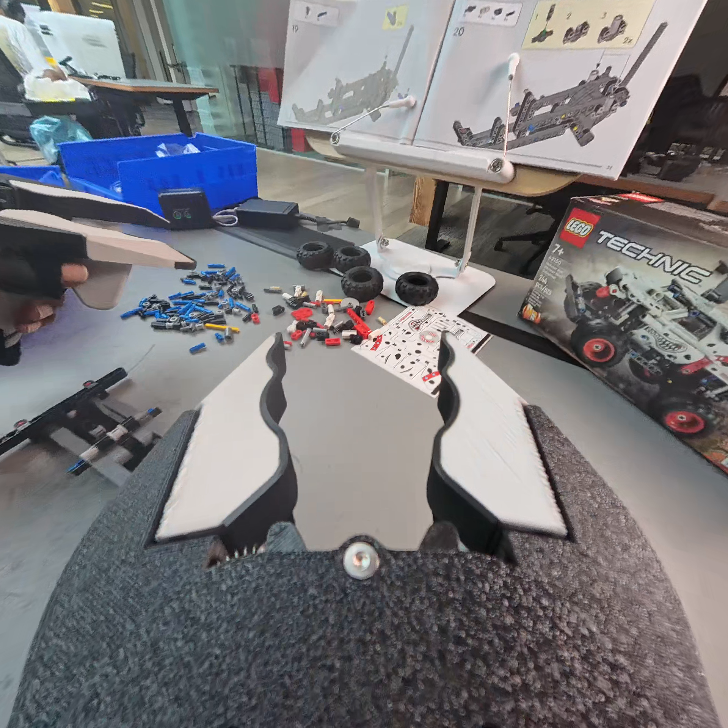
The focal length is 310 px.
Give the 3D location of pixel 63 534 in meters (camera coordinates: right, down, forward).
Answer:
(-0.189, 0.108, 0.193)

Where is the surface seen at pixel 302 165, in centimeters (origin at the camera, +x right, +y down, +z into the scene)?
(-82.3, -264.0, 405.4)

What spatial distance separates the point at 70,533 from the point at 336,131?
44.6cm

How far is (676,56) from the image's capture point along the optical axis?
0.766ft

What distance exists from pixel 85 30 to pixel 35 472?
15.501ft

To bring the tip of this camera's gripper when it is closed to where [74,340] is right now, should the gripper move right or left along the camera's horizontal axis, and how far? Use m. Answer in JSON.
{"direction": "left", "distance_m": 0.309}

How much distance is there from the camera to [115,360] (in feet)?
1.006

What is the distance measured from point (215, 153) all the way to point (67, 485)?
61.9 centimetres

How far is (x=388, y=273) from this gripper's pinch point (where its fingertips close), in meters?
0.329

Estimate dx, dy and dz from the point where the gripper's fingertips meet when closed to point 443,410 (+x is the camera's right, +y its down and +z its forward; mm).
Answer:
(28, 31, -45)

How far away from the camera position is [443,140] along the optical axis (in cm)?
31.5

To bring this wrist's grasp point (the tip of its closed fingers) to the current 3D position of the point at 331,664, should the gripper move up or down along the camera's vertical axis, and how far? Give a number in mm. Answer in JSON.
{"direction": "down", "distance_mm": 55}

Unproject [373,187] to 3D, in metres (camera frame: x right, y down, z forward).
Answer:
(0.013, -0.244, 0.422)

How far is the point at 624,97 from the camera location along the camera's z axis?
249 mm

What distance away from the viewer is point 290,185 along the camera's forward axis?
330.5 cm

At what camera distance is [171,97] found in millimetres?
2527

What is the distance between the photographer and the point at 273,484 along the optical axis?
68 millimetres

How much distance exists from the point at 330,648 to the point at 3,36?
3912mm

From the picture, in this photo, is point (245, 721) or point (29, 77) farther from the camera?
point (29, 77)

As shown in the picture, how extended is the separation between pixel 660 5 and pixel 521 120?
105 millimetres

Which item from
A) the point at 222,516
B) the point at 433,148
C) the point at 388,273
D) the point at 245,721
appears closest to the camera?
the point at 245,721

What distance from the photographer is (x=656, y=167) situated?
131.4 cm

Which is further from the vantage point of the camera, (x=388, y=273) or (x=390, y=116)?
(x=388, y=273)

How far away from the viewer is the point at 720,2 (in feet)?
4.599

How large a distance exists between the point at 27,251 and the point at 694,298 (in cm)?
46.2

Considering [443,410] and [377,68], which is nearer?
[443,410]

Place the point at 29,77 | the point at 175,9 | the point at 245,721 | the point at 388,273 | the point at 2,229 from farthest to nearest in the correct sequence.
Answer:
the point at 175,9 → the point at 29,77 → the point at 388,273 → the point at 2,229 → the point at 245,721
